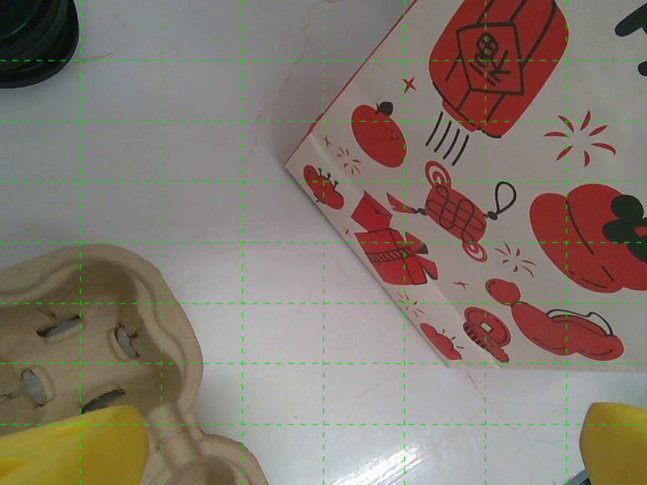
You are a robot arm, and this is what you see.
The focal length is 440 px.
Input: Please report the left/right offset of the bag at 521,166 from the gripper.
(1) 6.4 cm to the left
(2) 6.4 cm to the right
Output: (2)
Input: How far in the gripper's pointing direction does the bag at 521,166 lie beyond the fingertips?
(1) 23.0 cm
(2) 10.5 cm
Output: (2)
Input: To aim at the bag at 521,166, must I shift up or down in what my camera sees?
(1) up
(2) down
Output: (1)
